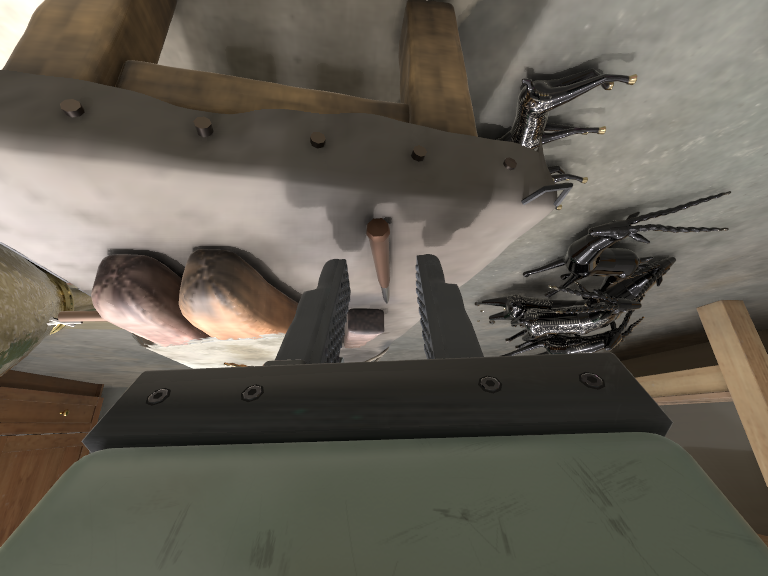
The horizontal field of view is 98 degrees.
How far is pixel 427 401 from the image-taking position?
0.07 meters

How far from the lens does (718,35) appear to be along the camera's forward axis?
264 mm

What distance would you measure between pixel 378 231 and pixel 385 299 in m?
0.10

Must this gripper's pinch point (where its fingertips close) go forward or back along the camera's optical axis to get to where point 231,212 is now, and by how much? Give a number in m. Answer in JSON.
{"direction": "back", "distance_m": 0.019}

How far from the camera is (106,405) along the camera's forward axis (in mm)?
2253

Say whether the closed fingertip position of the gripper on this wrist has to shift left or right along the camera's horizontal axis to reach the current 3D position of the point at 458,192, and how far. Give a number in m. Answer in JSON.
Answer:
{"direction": "right", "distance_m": 0.032}

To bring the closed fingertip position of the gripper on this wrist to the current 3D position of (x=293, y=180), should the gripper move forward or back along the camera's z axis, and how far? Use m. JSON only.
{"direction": "back", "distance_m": 0.036}

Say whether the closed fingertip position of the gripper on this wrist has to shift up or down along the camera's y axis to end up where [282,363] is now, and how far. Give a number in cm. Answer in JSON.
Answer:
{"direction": "down", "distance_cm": 2.7}

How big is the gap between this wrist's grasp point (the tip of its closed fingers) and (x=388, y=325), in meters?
0.16

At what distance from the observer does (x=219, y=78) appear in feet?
0.59

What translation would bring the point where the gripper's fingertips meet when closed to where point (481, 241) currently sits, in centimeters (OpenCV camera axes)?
(5.2, -1.8, 1.1)

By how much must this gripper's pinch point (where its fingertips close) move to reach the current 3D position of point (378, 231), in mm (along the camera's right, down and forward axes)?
(-2, -19, -16)

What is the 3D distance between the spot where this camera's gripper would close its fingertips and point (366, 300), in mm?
94

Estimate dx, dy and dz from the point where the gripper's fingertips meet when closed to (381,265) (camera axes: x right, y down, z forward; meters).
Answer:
(-0.001, -0.006, 0.014)

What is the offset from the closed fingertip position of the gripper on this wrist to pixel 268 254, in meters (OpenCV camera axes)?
(-0.062, -0.012, 0.017)

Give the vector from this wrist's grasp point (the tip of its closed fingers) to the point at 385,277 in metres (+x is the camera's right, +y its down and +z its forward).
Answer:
(0.002, 0.000, 0.031)

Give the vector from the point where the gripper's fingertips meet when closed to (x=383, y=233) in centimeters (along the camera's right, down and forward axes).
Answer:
(0.1, -1.8, -1.6)

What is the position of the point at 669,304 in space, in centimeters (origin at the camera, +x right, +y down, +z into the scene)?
(79.1, 4.6, 92.4)
